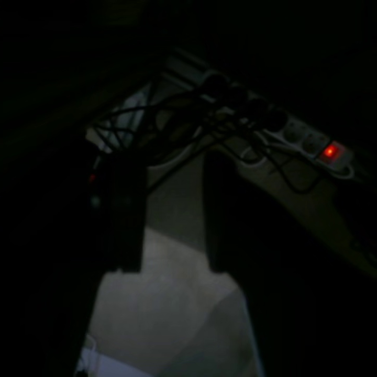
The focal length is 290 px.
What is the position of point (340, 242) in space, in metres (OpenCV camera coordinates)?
(0.469, 0.168, 0.920)

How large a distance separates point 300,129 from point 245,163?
190 millimetres

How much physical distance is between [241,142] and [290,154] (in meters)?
0.14

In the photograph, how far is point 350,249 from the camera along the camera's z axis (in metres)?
0.93

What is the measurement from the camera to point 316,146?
27.63 inches

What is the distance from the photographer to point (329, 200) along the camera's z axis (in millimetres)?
861

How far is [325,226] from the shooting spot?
2.958 feet

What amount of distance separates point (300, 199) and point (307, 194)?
0.03 meters

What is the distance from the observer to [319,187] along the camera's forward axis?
2.775 ft

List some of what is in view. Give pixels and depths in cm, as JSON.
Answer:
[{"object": "red light", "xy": [330, 151], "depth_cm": 70.1}]

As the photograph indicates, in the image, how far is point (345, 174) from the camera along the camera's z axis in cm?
74.0

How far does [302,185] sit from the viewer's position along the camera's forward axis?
84.9cm

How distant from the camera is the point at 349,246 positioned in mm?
921

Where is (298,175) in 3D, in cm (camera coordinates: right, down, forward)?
(31.0, -3.7, 83.6)

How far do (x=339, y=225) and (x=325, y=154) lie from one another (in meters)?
0.30
